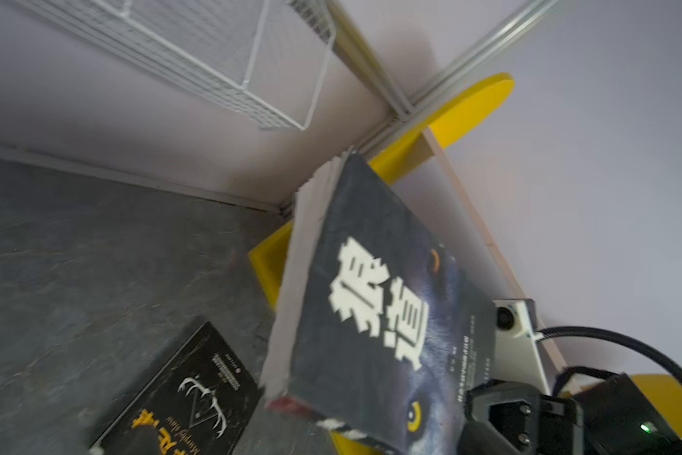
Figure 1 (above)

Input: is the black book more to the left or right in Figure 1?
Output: left
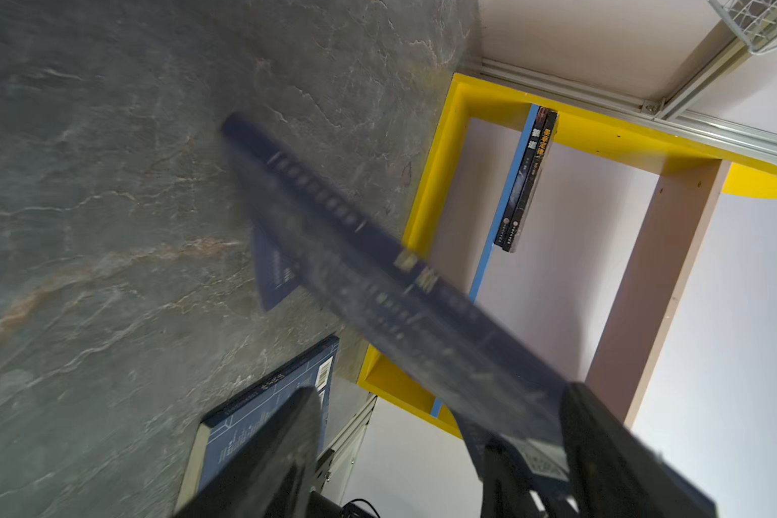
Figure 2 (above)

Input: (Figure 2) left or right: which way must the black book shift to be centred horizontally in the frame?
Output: left
